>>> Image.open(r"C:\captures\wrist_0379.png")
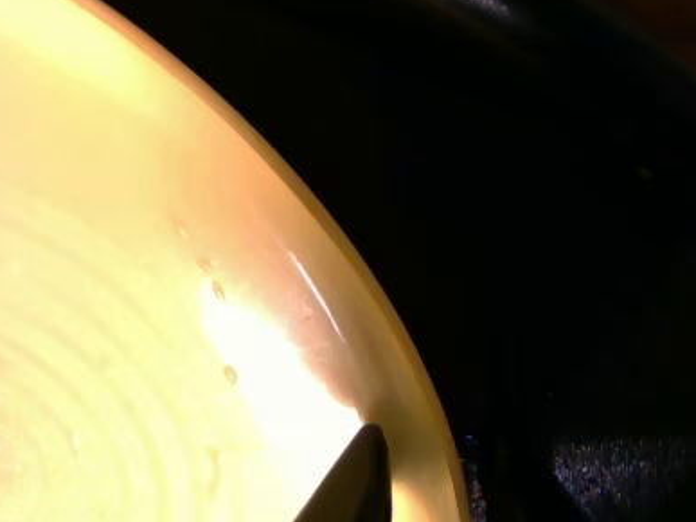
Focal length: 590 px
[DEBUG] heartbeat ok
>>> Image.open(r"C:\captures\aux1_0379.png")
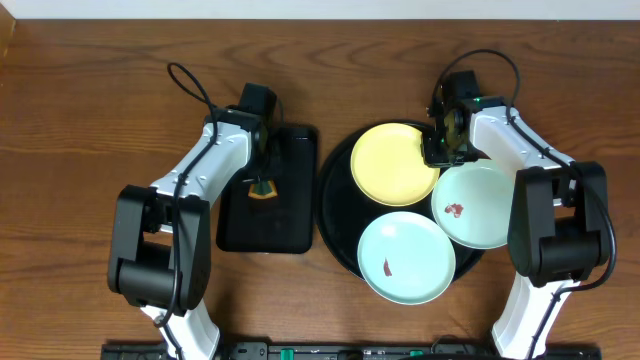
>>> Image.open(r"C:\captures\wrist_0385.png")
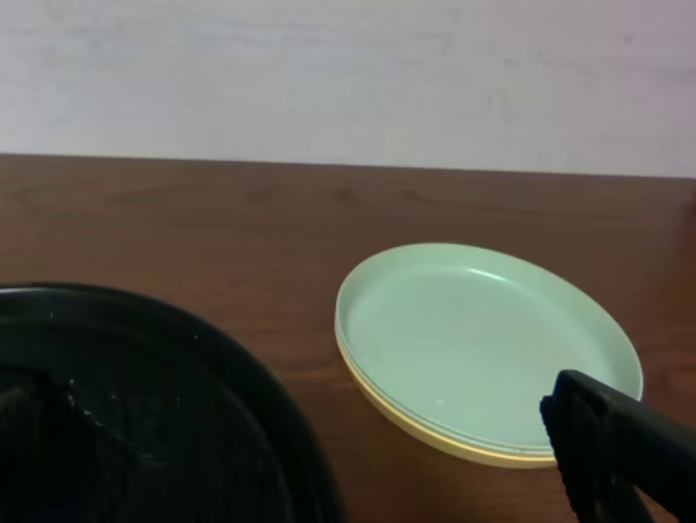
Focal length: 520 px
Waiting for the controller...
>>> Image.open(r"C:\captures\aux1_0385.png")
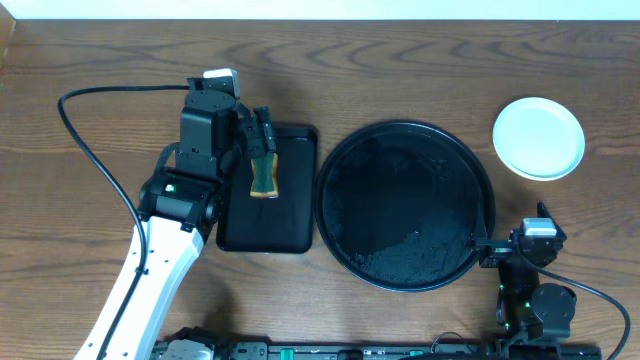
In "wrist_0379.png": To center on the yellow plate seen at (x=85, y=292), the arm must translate left.
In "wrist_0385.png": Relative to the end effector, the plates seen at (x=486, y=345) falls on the right.
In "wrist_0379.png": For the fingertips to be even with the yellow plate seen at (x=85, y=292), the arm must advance 1.5 centimetres.
